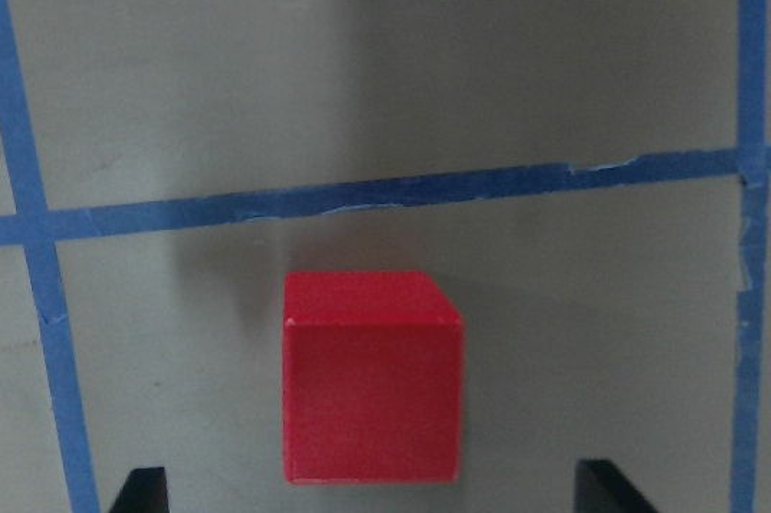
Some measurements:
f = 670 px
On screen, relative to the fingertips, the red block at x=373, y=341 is higher.
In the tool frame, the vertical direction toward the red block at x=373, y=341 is up.
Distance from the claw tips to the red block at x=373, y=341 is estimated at 35 millimetres.
